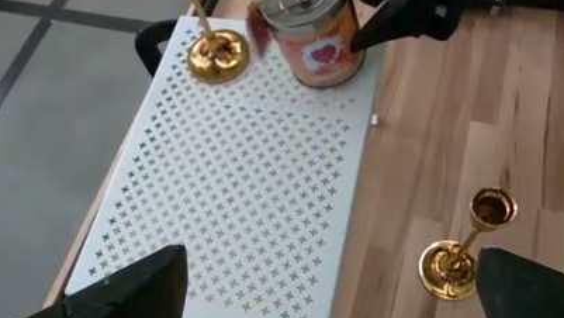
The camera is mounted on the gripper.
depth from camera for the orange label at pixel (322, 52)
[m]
0.398m.
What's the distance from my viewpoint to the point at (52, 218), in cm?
161.6cm.
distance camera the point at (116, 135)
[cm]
173.6cm.
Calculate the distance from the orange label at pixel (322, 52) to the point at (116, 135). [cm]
149.1cm.
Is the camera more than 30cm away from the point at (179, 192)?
Yes.
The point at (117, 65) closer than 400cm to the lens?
Yes.
